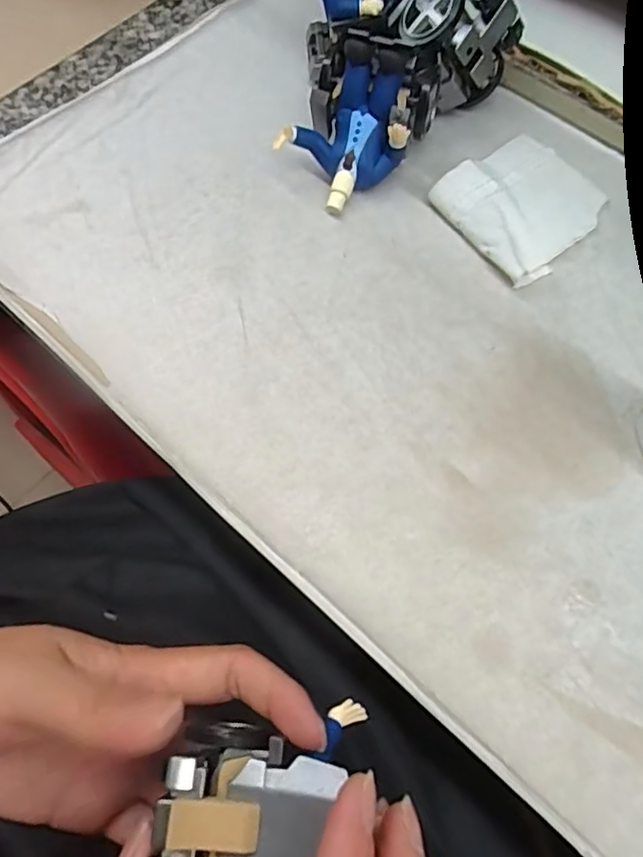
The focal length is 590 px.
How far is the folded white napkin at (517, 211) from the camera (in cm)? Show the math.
Opposite edges: (448, 171), (550, 272)
Real size ≈ 6.0 cm
Apparent size = sqrt((550 - 448)^2 + (272 - 171)^2) = 144 px
Distance = focal length * real size / apparent size = 590 * 6.0 / 144 = 24.6 cm
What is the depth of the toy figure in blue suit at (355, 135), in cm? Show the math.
Opposite edges: (354, 40), (335, 216)
Real size ≈ 7.2 cm
Apparent size = sqrt((354 - 335)^2 + (216 - 40)^2) = 177 px
Distance = focal length * real size / apparent size = 590 * 7.2 / 177 = 24.0 cm
